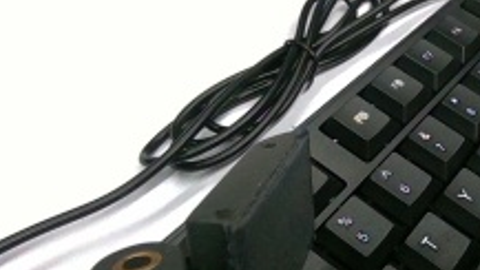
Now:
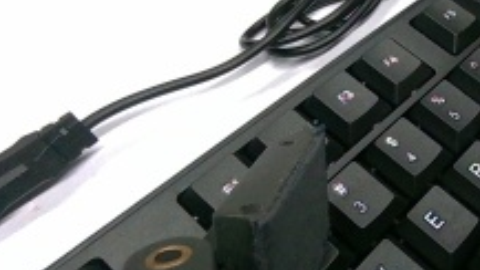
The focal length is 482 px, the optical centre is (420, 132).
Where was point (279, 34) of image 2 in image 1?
[184, 145]
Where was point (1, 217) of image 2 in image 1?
out of view
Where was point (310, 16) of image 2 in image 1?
[219, 122]
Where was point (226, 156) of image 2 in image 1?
out of view
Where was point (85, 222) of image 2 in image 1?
out of view
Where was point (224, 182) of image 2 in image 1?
out of view
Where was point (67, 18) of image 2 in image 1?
out of view
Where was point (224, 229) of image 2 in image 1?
on the gripper
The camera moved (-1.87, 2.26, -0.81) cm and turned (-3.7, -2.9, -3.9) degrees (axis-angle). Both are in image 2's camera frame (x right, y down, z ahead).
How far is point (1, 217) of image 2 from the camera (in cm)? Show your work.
In image 1: out of view, so can't triangulate
Depth ≈ 11.9 cm
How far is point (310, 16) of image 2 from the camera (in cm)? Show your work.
In image 1: (219, 122)
Lens distortion: small
Corrected for the turn = (219, 122) rotated by (3.7, 2.9, 3.9) degrees = (248, 79)
Disparity in y = 79 − 16 = 63 px
Pixels from centre = 79 − 132 = -53 px
Depth = (focal length × move down − pixels from centre × move ahead) / disparity = (482 × 2.26 − (-53) × (-0.81)) / 63 = (1089.32 − 42.93) / 63 = 1046.39 / 63 = 16.6 cm
